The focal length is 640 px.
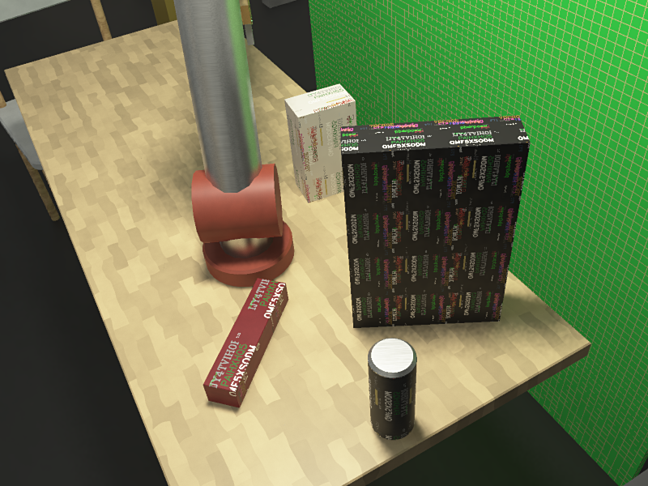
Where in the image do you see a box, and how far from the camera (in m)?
[432, 218], 0.751 m

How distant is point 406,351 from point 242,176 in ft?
1.14

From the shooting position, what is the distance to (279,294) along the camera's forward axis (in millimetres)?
897

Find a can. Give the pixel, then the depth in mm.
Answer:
(392,387), 683 mm

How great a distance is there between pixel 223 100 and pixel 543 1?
0.60 meters

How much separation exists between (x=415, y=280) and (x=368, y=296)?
65 mm

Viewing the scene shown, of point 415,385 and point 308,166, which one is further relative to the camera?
point 308,166

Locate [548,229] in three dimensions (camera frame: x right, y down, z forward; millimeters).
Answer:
(457, -27, 1301)

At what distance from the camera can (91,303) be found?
197.1 centimetres

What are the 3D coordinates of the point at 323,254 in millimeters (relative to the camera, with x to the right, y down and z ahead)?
(-1, 18, 1002)

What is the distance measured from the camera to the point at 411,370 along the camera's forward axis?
2.217 feet

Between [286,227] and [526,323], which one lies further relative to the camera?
[286,227]

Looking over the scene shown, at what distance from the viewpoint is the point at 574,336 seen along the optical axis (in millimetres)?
851

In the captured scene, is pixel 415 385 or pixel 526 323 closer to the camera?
pixel 415 385

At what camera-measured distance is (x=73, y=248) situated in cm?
216.5

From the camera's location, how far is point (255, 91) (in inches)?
54.72

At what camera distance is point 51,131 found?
1334 mm

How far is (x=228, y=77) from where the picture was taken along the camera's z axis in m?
0.82

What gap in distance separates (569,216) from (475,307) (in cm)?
47.9
